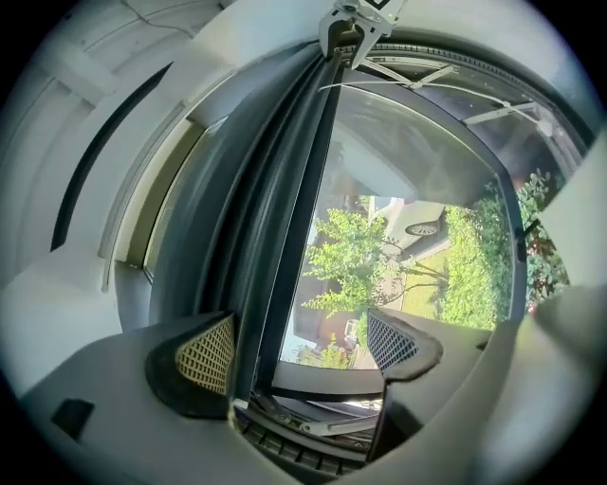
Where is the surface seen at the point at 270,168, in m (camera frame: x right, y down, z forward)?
(-0.030, -0.066, 0.117)

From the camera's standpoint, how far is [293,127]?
0.12 meters

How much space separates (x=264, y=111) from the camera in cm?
11.6

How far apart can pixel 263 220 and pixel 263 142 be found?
7.6 cm

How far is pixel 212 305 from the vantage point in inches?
3.84

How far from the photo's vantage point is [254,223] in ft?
0.37

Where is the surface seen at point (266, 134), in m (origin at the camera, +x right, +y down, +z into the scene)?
(-0.036, -0.105, 0.117)

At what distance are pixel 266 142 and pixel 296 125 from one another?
38mm

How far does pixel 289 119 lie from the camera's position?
0.12 m

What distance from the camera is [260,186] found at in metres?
0.12

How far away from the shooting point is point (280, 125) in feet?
0.39

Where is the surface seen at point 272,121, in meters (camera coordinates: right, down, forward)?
(-0.032, -0.122, 0.118)

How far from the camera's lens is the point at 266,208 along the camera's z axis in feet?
0.37

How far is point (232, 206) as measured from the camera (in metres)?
0.11
